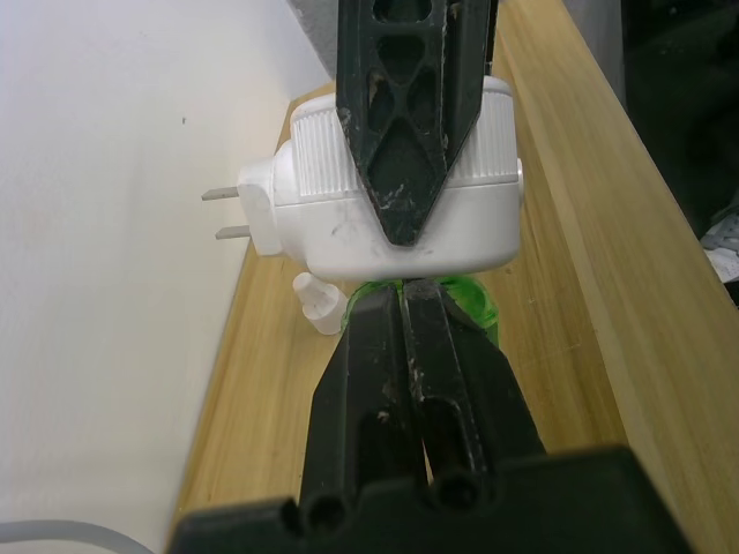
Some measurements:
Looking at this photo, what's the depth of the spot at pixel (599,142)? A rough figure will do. 26 centimeters
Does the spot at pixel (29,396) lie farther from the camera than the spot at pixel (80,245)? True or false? false
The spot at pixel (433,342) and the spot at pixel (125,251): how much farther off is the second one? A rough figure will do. 25 centimeters
